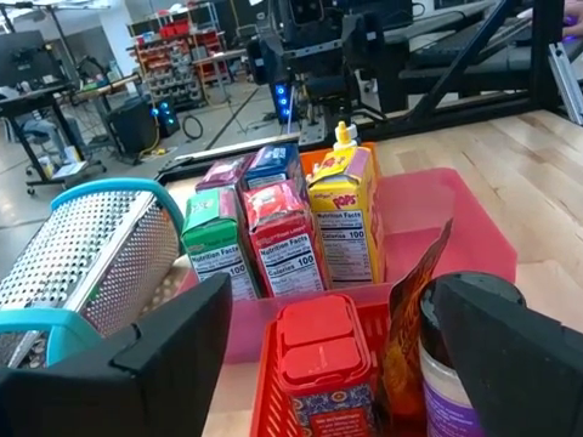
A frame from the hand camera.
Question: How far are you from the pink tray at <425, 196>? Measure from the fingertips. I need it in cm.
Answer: approx 33.3 cm

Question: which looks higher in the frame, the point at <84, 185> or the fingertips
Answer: In the frame, the point at <84, 185> appears higher than the fingertips.

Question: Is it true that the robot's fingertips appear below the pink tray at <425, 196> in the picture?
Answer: Yes.

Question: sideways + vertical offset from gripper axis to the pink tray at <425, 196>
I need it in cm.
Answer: It's 12.3 cm to the right and 6.0 cm down in the gripper's frame.

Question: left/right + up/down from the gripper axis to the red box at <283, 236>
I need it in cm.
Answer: To center the red box at <283, 236> on the tool axis, the gripper moves 2.1 cm to the left and 4.6 cm down.

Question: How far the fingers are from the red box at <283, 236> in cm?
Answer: Around 16.2 cm, I'd say.

